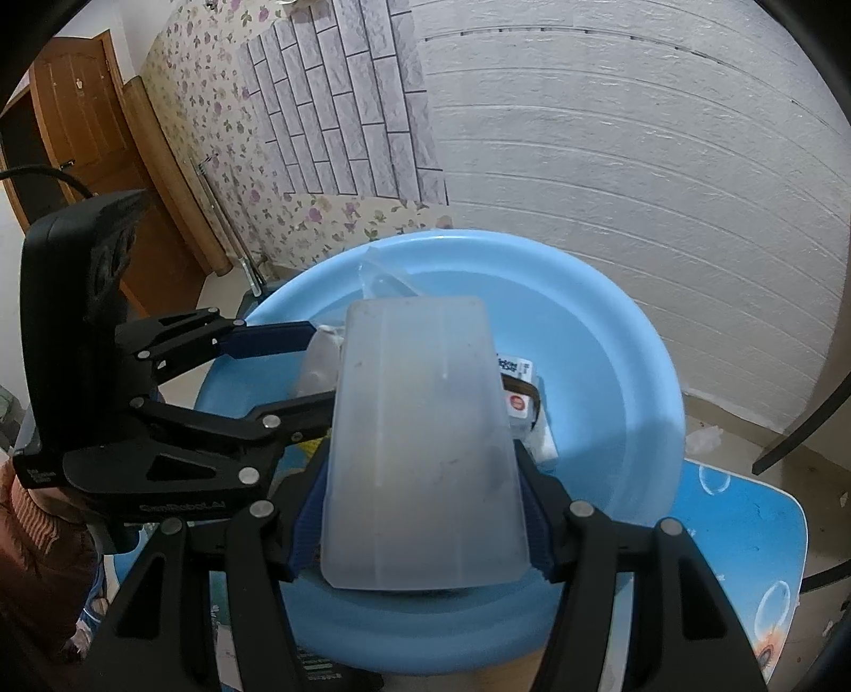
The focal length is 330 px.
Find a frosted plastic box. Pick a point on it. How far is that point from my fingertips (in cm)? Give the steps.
Where the fingertips would meet: pixel (424, 449), depth ≈ 12.9 cm
Frosted plastic box: pixel (420, 453), depth ≈ 9.6 cm
Forward = object depth - fingertip depth = 9.6 - 12.9 = -3.3 cm
Right of the fingertips ≈ -0.1 cm
Down from the fingertips ≈ -0.8 cm
Distance = √(forward² + right² + down²) = √((-3.3)² + (-0.1)² + (-0.8)²) = 3.4 cm
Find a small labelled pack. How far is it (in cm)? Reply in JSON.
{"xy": [519, 396], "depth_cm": 15.4}
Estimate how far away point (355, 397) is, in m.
0.11
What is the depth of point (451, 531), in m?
0.08
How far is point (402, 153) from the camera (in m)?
0.65
